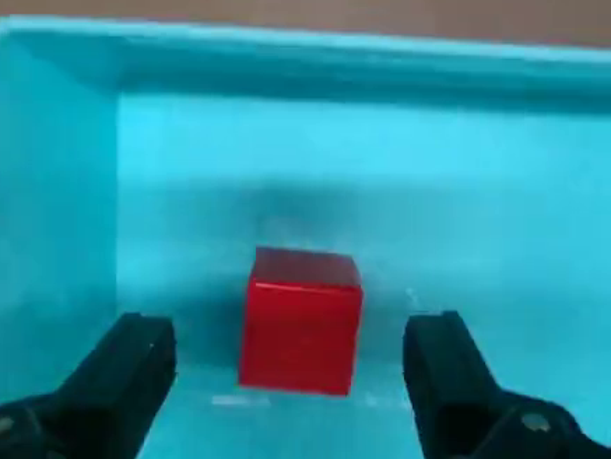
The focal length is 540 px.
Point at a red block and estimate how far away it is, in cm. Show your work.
Location: (302, 321)
Edge pixels: (243, 316), (359, 327)
Apparent size = √((359 − 243)² + (327 − 316)²) = 117 px
Physical size ≈ 4.4 cm
Distance = focal length × physical size ÷ apparent size = 540 × 4.4 ÷ 117 = 20.3 cm
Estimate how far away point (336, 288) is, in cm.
20.4
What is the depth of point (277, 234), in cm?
27.5
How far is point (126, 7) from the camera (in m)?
0.262
